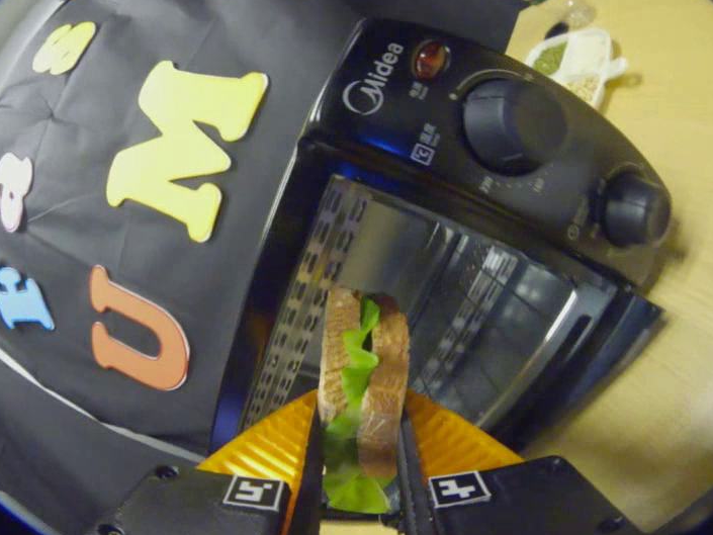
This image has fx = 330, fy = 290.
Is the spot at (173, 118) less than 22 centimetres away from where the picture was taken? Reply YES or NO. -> NO
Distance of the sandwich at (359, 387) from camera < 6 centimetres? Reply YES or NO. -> NO
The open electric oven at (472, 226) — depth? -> 11.1 centimetres
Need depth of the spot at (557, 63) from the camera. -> 24.1 centimetres
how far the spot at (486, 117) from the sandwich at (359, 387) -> 11.0 centimetres
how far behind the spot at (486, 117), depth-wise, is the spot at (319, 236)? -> 3.3 centimetres
